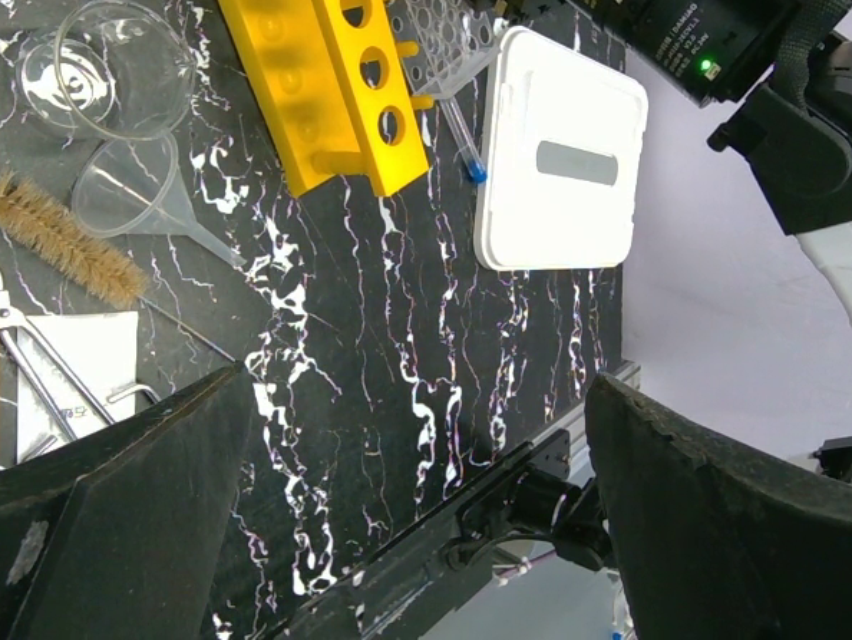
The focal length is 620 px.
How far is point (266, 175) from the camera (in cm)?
39.3
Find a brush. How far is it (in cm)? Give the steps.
Location: (22, 210)
Edge pixels: (39, 254), (68, 211)
Span in pixels = sqrt((68 - 39)^2 + (254 - 211)^2) = 52 px
Actual span ≈ 2.4 cm
Depth = focal length * actual span / span in pixels = 620 * 2.4 / 52 = 28.6 cm
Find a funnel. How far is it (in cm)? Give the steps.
Location: (128, 194)
Edge pixels: (157, 234), (176, 145)
Span in pixels = sqrt((176 - 157)^2 + (234 - 145)^2) = 91 px
Actual span ≈ 5.1 cm
Depth = focal length * actual span / span in pixels = 620 * 5.1 / 91 = 34.7 cm
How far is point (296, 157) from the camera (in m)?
0.391
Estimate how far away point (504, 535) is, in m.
0.654
